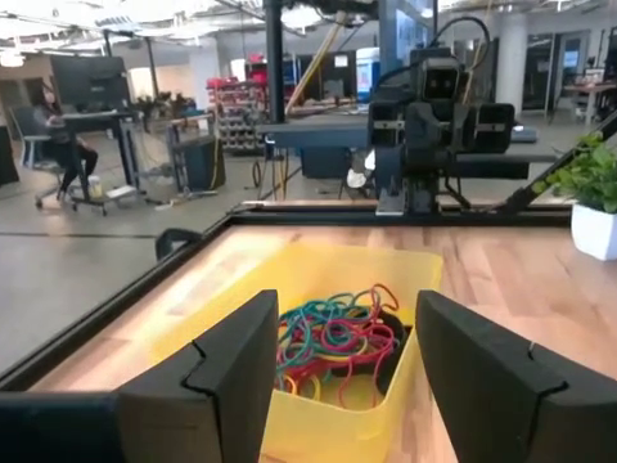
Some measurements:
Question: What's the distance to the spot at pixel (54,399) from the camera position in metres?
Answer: About 0.04 metres.

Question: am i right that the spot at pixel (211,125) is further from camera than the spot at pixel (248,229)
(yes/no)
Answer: Yes.

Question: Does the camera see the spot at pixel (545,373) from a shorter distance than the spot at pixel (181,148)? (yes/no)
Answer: Yes.

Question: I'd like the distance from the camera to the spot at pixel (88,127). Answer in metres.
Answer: About 3.42 metres.

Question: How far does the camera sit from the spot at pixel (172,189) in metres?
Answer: About 3.65 metres.

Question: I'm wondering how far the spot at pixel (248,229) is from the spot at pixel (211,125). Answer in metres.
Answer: About 3.51 metres.

